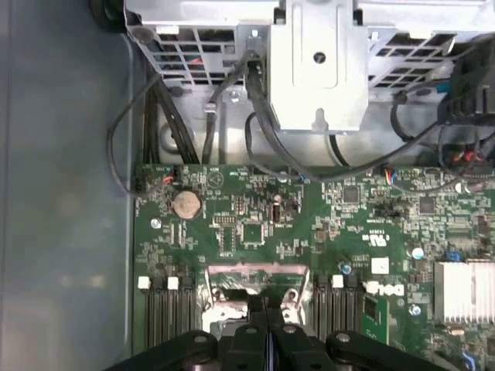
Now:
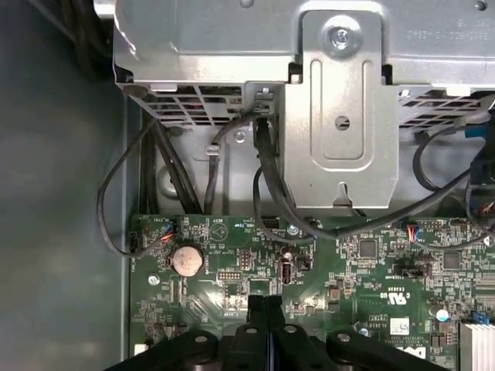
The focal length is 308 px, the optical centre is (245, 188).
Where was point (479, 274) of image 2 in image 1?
[452, 219]
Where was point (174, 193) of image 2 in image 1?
[175, 147]
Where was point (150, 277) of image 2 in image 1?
[152, 221]
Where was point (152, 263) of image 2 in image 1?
[154, 208]
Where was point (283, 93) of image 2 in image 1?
[269, 33]
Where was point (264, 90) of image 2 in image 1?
[254, 32]
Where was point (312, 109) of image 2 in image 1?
[294, 46]
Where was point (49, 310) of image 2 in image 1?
[67, 217]
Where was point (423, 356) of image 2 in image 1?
[401, 293]
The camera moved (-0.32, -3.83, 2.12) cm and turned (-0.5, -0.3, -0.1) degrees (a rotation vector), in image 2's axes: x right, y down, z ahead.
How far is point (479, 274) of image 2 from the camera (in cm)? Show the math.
Match in image 1: (452, 219)
Lens distortion: small
With the camera's turn undone = (452, 219) rotated by (0.5, 0.3, 0.1) degrees = (454, 217)
Disparity in y = 217 - 274 = -57 px
Pixels from centre = 217 - 188 = 29 px
Depth = (focal length * move down - pixels from centre * move ahead) / disparity = (308 * (-3.83) - 29 * 2.12) / (-57) = (-1179.64 - 61.48) / (-57) = -1241.12 / (-57) = 21.8 cm
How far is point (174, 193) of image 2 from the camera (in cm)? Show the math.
Match in image 1: (175, 147)
Lens distortion: small
With the camera's turn undone = (175, 147) rotated by (0.5, 0.3, 0.1) degrees = (177, 144)
Disparity in y = 144 - 193 = -49 px
Pixels from centre = 144 - 188 = -44 px
Depth = (focal length * move down - pixels from centre * move ahead) / disparity = (308 * (-3.83) - (-44) * 2.12) / (-49) = (-1179.64 - (-93.28)) / (-49) = -1086.36 / (-49) = 22.2 cm
